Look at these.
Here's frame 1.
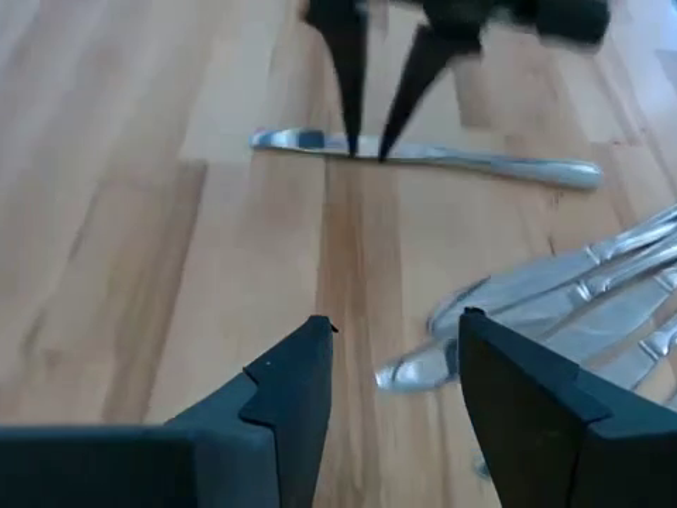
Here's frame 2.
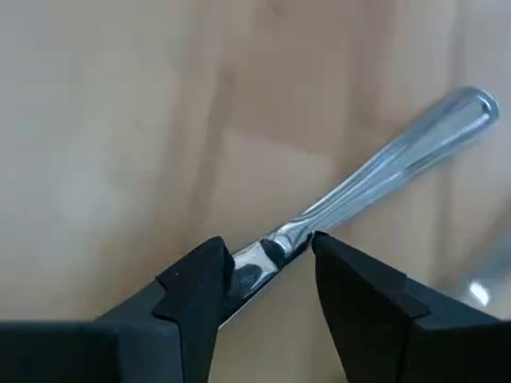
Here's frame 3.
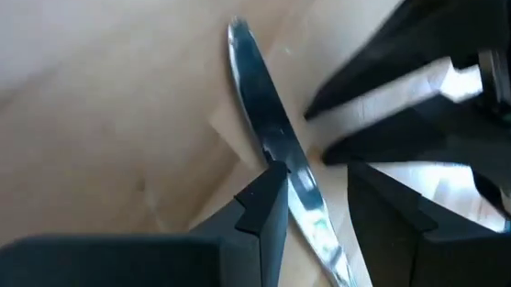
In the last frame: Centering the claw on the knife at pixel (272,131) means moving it 19 millimeters left and 9 millimeters up.
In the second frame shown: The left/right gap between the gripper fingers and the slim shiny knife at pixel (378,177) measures 35 millimeters right.
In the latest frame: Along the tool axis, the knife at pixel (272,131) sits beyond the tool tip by 22 millimeters.
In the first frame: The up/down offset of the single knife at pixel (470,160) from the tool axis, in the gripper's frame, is 14 millimeters up.
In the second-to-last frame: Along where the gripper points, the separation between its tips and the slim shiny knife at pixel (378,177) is 13 millimeters.
